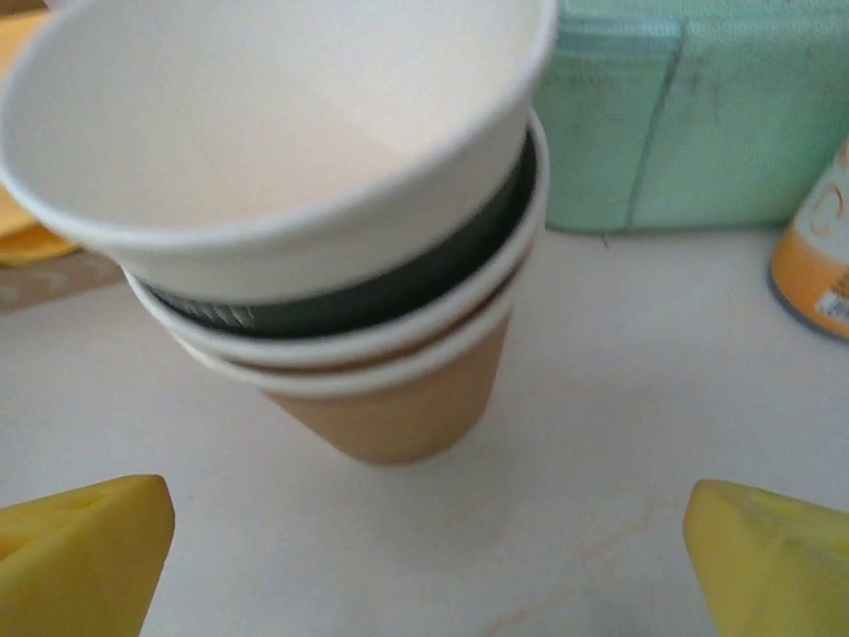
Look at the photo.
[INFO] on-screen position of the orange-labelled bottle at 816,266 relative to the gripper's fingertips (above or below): above
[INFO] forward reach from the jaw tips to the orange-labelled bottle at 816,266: 3 in
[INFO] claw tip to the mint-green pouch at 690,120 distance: 6 in
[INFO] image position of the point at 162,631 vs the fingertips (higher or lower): lower
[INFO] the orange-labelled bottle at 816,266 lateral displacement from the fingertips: right by 5 in
